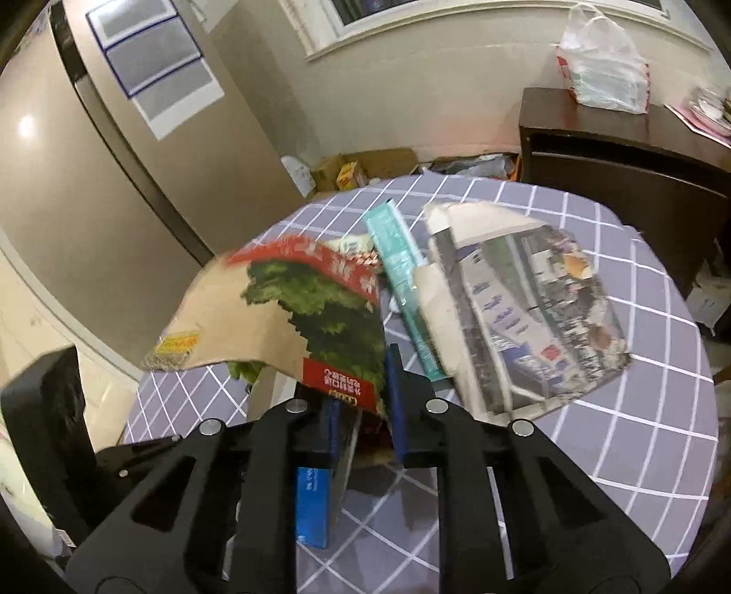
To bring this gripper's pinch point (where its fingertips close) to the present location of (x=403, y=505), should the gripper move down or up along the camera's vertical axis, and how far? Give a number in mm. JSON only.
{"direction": "down", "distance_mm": 82}

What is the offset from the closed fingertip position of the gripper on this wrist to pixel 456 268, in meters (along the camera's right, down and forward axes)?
(0.053, -0.045, 0.035)

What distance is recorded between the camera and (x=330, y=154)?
4.446 feet

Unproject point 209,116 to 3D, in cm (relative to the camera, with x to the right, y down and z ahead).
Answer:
(-51.3, -54.0, 70.0)

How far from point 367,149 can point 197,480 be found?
1365 millimetres

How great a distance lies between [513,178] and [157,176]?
3.554 feet

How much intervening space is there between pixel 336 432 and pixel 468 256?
128 millimetres

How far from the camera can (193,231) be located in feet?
2.502

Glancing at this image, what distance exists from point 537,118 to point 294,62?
1073mm

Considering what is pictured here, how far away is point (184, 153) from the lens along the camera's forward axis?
0.667 meters

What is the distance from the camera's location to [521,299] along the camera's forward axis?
14.8 cm

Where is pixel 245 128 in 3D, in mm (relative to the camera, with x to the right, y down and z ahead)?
(-430, -543, 826)

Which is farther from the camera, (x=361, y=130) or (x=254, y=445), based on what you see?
(x=361, y=130)

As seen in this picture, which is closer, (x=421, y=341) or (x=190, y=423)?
(x=421, y=341)

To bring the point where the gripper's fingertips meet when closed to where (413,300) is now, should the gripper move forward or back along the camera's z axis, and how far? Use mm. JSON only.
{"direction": "forward", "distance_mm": 54}

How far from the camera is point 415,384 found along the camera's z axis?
0.093 metres

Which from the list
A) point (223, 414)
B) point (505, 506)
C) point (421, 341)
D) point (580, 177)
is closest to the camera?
point (505, 506)

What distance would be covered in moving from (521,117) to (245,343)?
0.682 m

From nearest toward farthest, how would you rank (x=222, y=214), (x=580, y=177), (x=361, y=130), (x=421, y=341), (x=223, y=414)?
(x=421, y=341)
(x=223, y=414)
(x=580, y=177)
(x=222, y=214)
(x=361, y=130)

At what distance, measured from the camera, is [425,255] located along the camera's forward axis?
0.228 m

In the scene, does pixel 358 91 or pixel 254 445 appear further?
pixel 358 91

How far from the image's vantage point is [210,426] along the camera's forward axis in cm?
6.6

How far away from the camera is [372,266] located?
217 millimetres

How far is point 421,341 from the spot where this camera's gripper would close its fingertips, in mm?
52

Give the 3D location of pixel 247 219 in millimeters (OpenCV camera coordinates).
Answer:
(-422, -224, 921)

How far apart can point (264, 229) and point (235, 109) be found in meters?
0.464

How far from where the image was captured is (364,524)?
0.112 metres
